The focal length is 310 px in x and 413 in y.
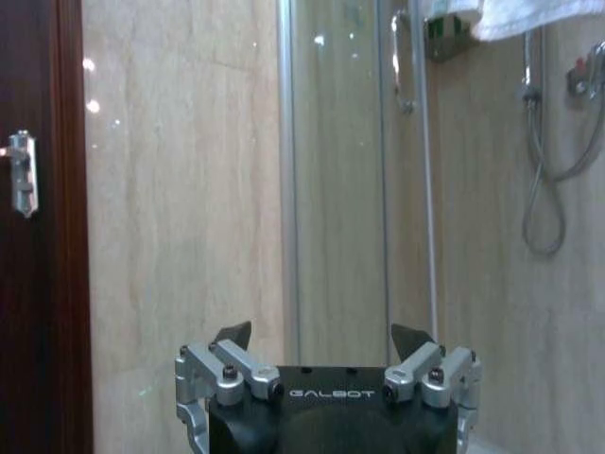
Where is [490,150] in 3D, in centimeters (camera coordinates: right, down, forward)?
(75.1, -23.9, 126.0)

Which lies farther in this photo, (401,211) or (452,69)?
(452,69)

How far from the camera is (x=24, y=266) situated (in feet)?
2.29

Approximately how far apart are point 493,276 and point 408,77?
89.5 cm

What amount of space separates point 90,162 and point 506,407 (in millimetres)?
1493

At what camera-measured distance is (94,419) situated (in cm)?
68.0

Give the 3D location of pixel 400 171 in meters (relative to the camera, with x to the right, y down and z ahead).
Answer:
(0.193, -0.089, 0.640)

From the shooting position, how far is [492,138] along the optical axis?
4.102 ft

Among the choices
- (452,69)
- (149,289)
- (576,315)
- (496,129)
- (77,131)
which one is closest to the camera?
(77,131)

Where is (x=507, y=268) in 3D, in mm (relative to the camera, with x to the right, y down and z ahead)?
(779, 116, 1194)

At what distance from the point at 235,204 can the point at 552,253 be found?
109.2cm

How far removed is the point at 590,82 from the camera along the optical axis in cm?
98.7

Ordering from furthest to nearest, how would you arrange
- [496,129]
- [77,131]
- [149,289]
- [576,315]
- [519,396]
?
[496,129] > [519,396] > [576,315] > [149,289] > [77,131]

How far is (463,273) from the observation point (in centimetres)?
133.7

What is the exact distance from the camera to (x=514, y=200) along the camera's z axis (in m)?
1.18

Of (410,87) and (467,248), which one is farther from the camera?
(467,248)

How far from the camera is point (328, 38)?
0.84 metres

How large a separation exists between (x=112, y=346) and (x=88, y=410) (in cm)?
10.4

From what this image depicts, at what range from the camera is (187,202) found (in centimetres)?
80.4

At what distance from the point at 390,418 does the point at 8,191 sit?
911 mm

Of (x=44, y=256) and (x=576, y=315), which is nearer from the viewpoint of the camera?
(x=44, y=256)

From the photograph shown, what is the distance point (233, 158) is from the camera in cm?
87.6

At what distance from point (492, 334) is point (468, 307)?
0.12m
